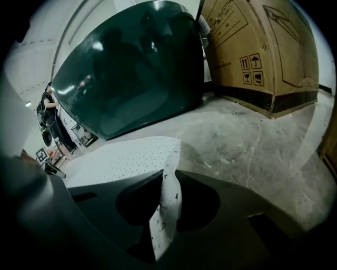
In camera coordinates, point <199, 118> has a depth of 300 millimetres.
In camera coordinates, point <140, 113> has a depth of 372 millimetres.
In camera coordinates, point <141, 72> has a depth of 263 millimetres.
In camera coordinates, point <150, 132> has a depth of 345 millimetres.
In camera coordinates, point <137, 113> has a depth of 371 millimetres.
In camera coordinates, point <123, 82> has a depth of 278 millimetres.
